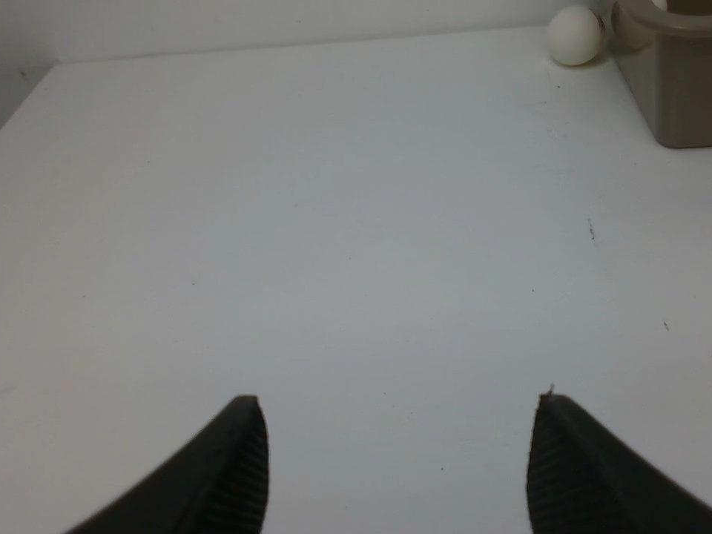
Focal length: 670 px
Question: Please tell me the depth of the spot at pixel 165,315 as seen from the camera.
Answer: 326 mm

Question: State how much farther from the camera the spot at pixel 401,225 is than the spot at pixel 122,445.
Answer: 83 mm

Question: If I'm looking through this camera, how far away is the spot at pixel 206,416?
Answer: 280 mm

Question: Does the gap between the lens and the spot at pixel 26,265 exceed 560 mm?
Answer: no

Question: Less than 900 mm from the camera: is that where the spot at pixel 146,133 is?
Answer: yes

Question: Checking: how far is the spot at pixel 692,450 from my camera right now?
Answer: 245 mm

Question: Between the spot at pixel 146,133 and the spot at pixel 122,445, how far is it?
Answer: 252 mm

